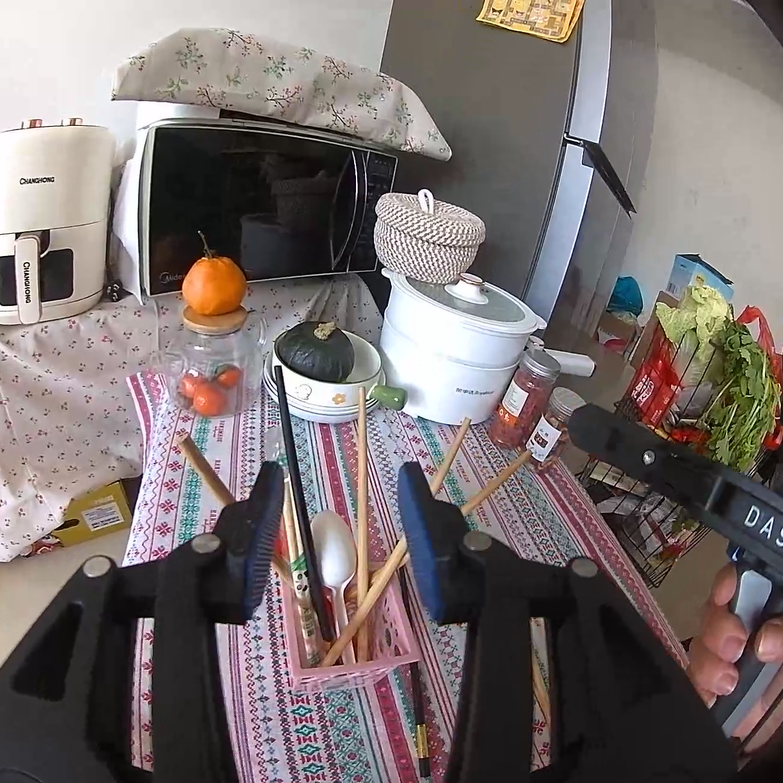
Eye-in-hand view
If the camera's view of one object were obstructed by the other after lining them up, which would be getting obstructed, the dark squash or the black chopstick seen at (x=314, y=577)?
The dark squash

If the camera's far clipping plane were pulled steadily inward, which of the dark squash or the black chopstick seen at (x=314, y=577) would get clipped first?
The dark squash

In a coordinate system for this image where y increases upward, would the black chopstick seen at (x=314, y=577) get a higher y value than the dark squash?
No

